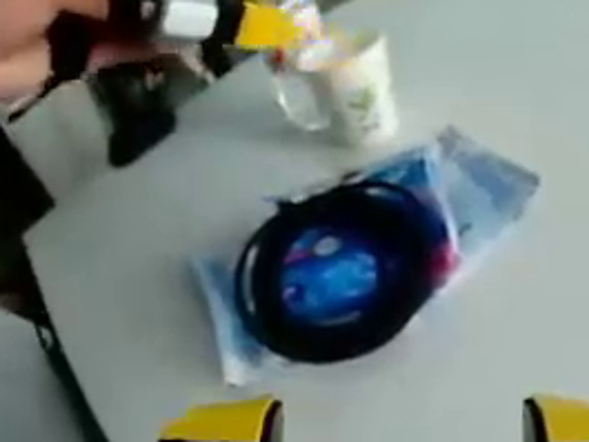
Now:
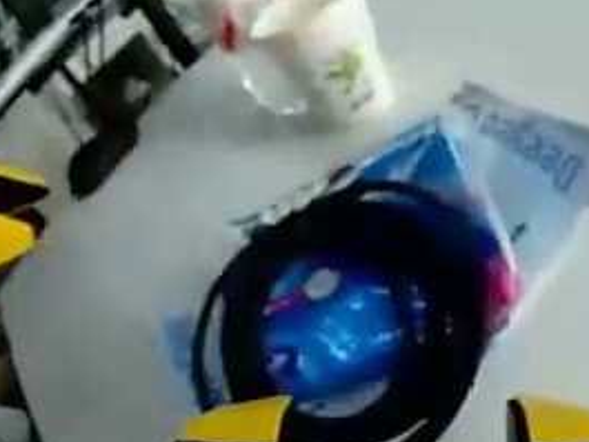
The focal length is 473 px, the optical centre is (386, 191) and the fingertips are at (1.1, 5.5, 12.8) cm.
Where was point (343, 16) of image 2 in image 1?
[370, 63]
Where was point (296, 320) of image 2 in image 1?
[307, 267]
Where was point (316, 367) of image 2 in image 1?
[316, 299]
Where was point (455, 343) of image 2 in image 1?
[409, 292]
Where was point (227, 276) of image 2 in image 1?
[260, 233]
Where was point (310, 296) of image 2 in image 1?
[317, 253]
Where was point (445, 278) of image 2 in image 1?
[411, 251]
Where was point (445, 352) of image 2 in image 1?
[402, 297]
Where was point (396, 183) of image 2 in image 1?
[391, 184]
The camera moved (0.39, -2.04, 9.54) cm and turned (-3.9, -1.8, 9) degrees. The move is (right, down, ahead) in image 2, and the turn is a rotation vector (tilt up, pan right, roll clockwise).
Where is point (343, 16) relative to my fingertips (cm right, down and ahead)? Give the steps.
Match in image 1: (370, 63)
Lens distortion: too large to triangulate
Depth ≈ 24.7 cm
Right of the camera ≈ -2.4 cm
Down from the camera ≈ -9.7 cm
From the fingertips = (right, down, depth) - fingertips = (-2.4, -9.7, 24.7) - (1.1, 5.5, 12.8) = (-3.5, -15.2, 11.9) cm
Between the fingers? no
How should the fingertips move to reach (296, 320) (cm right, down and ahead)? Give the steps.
Match in image 1: (307, 267)
Lens distortion: small
Corrected for the turn = (307, 267) rotated by (3.9, 1.8, -9) degrees = (333, 244)
Parallax in y = 244 - 320 = -76 px
Pixels from centre = 244 - 191 = 53 px
Depth = (focal length * move down - pixels from centre * move ahead) / parallax = (473 * (-2.04) - 53 * 9.54) / (-76) = (-964.92 - 505.62) / (-76) = -1470.54 / (-76) = 19.3 cm
Right of the camera ≈ -3.8 cm
Down from the camera ≈ 5.5 cm
From the fingertips = (right, down, depth) - fingertips = (-3.8, 5.5, 19.3) - (1.1, 5.5, 12.8) = (-4.9, 0.0, 6.5) cm
Between the fingers? no
